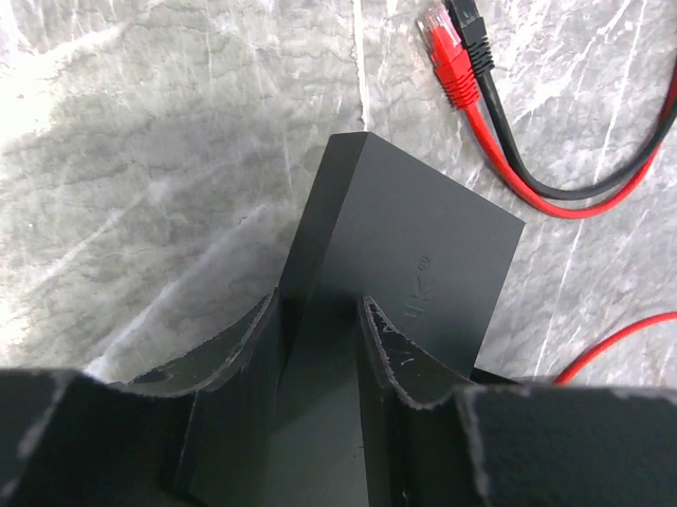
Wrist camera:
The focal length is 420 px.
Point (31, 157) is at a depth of 11.3cm.
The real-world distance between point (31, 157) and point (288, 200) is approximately 7.9cm.
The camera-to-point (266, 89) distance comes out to 14.3cm.
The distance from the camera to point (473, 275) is 18.1cm.
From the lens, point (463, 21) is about 17.2cm away.
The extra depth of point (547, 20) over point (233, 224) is 6.3cm.
